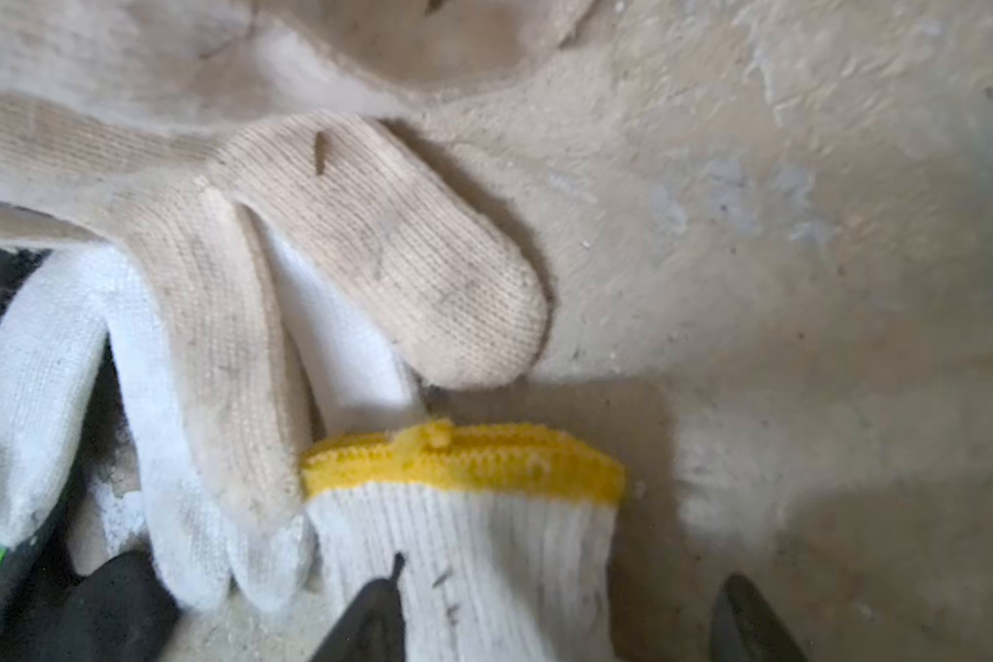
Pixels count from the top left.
how much further does the gripper need to advance to be level with the yellow-cuffed glove at (490, 568)
Answer in cm. Just the number. 0.8
